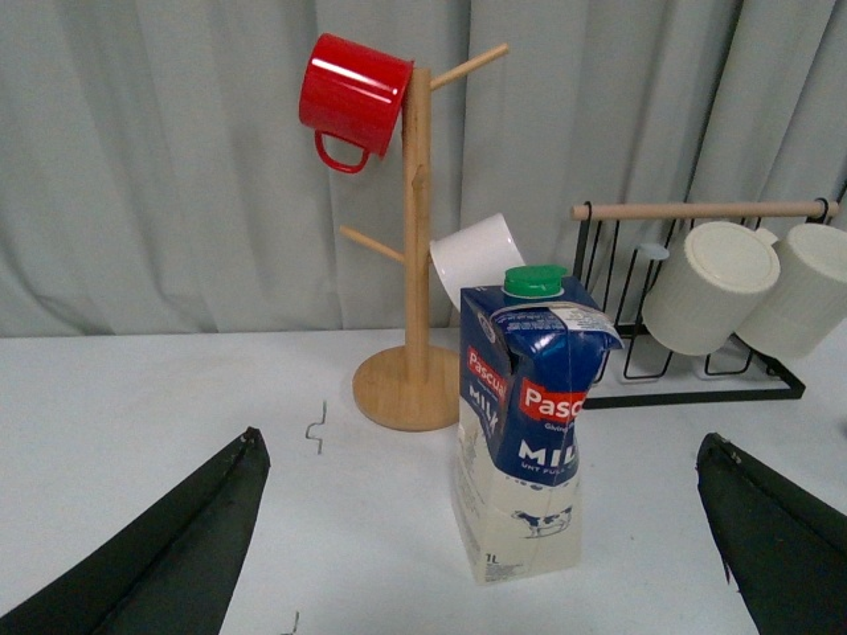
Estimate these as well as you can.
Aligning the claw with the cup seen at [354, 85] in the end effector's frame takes 5.5 centimetres left and 3.2 centimetres up.
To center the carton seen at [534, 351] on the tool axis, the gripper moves 4.1 centimetres right and 5.9 centimetres down.
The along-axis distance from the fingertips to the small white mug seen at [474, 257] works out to 31.6 centimetres.
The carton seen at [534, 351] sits 14.2 centimetres from the gripper's fingertips.
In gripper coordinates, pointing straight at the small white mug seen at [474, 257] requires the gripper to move down.
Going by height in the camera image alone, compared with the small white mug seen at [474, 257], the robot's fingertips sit lower.
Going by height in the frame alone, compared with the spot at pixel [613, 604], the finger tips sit higher.
